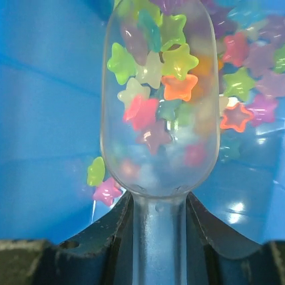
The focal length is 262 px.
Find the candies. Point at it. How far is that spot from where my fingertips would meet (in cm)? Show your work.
Where the fingertips would meet: pixel (160, 196), depth ≈ 14.9 cm
Candies: pixel (177, 63), depth ≈ 13.2 cm
Ahead = object depth - fingertip depth = 13.2 - 14.9 = -1.7 cm
Right of the fingertips ≈ 0.9 cm
Down from the fingertips ≈ -7.0 cm
Straight-line distance = √(ahead² + right² + down²) = √((-1.7)² + 0.9² + (-7.0)²) = 7.3 cm
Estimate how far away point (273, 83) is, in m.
0.16
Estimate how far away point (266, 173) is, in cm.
17.1
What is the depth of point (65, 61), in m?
0.12
